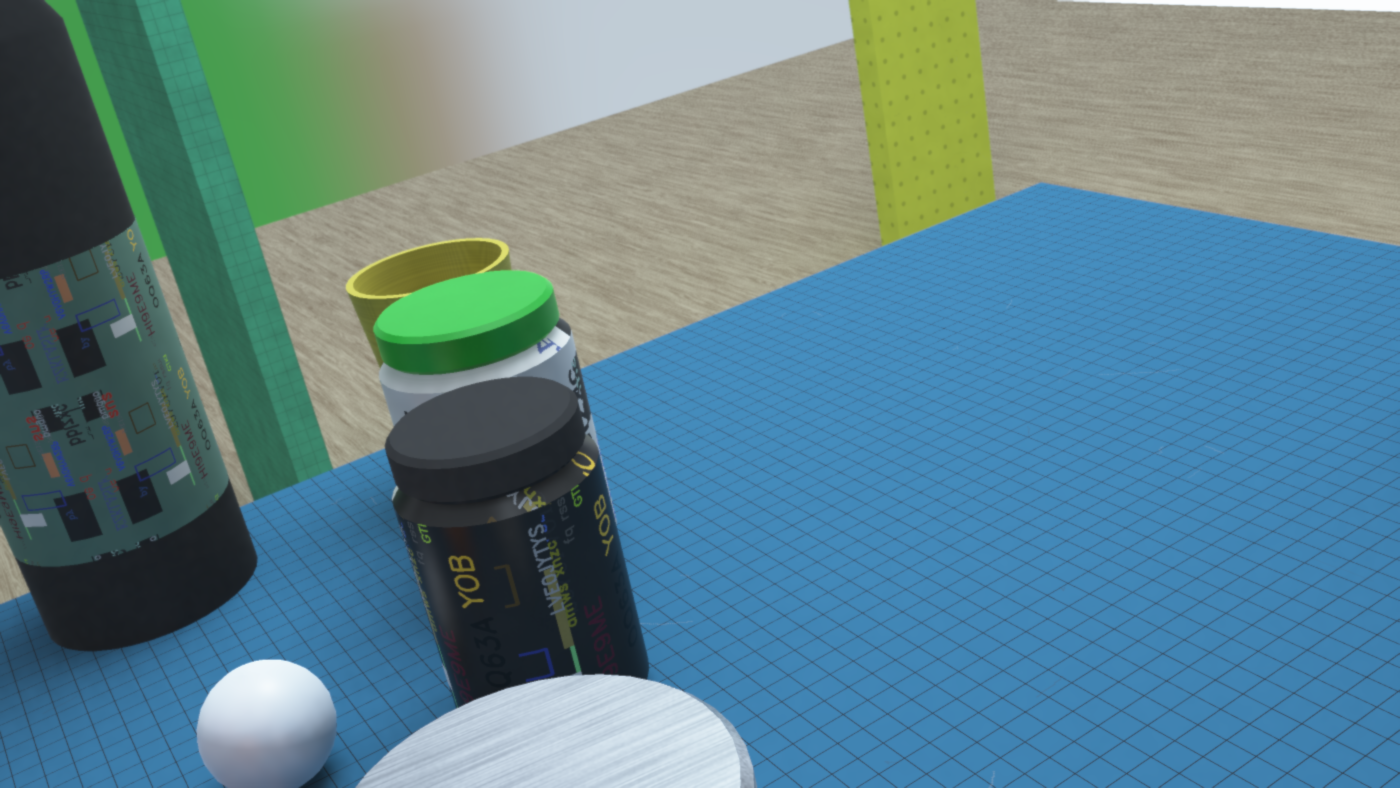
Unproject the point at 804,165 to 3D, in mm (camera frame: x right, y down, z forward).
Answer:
(326, -713, 4346)

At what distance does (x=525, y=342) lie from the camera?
0.50m

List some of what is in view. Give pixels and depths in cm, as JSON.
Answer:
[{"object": "ball", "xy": [266, 726], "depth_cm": 42.6}]

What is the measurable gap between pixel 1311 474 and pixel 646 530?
0.25 meters

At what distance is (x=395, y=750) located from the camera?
10.16 inches

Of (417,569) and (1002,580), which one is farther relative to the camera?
(1002,580)

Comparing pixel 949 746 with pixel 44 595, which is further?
pixel 44 595

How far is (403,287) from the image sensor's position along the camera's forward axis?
626mm

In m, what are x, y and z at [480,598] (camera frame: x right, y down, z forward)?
(-0.066, 0.061, 0.416)

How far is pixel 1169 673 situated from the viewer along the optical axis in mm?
422

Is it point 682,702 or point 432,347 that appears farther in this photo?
point 432,347

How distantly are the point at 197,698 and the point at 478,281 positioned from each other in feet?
0.61

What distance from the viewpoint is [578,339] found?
3.31 m

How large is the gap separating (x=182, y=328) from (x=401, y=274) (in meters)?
3.62

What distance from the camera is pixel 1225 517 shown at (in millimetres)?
494

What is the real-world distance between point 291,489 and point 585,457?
0.943ft

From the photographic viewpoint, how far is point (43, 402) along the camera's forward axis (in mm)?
513

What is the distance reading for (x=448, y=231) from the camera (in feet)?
14.47
